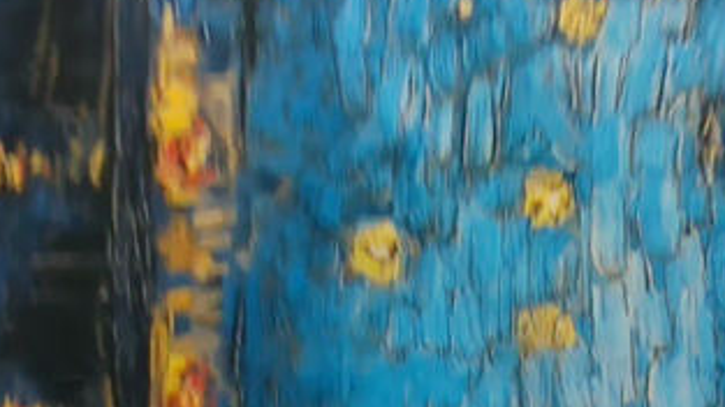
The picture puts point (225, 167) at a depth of 44 centimetres.
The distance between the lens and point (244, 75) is 45 centimetres.
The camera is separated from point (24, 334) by 44 centimetres.
